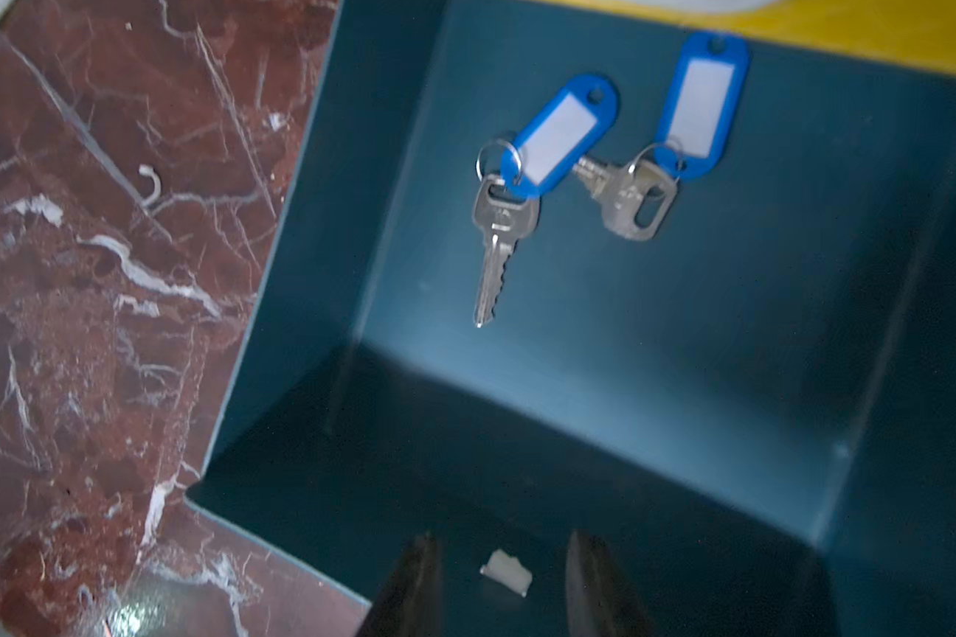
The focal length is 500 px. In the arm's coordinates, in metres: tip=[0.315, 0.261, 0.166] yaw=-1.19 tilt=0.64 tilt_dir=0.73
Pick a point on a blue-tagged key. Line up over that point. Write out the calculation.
Blue-tagged key: pixel (575, 119)
Going straight down, the gripper lands at: (568, 449)
Error right in the picture ≈ 0.006 m
Error up in the picture ≈ 0.115 m
Picture right, in the arm's axes = (cos(yaw), sin(yaw)) = (cos(-1.19), sin(-1.19)) = (0.372, -0.928)
Picture up, in the arm's axes = (-sin(yaw), cos(yaw)) = (0.928, 0.372)
Move = error right * picture right + error up * picture up = 0.006 * (0.372, -0.928) + 0.115 * (0.928, 0.372) = (0.109, 0.037) m
New position = tip + move = (0.315, 0.261) + (0.109, 0.037) = (0.424, 0.298) m
Distance to move = sqrt(0.109^2 + 0.037^2) = 0.115 m
Lined up already (within 0.02 m)? 0.115 >= 0.02, so no
